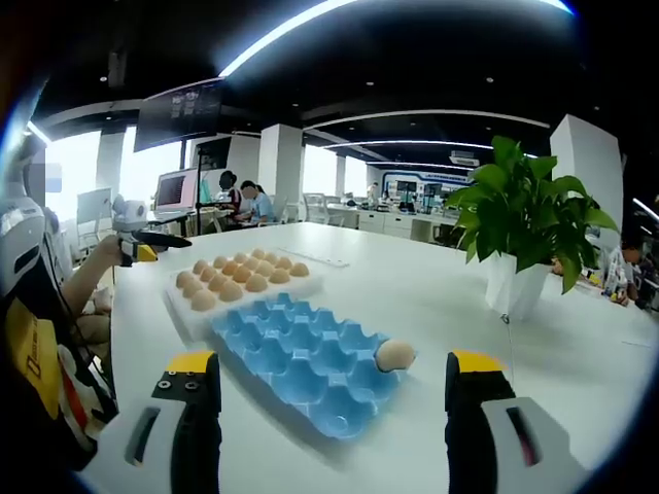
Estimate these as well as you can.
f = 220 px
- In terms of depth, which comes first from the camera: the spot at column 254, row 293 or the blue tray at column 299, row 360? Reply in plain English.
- It looks like the blue tray at column 299, row 360 is nearer.
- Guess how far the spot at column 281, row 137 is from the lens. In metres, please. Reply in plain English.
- Roughly 4.08 meters from the viewpoint.
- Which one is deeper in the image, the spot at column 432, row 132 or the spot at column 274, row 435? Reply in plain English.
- Looks like the spot at column 432, row 132.
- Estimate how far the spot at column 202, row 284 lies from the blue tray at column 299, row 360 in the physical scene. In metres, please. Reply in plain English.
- approx 0.27 meters
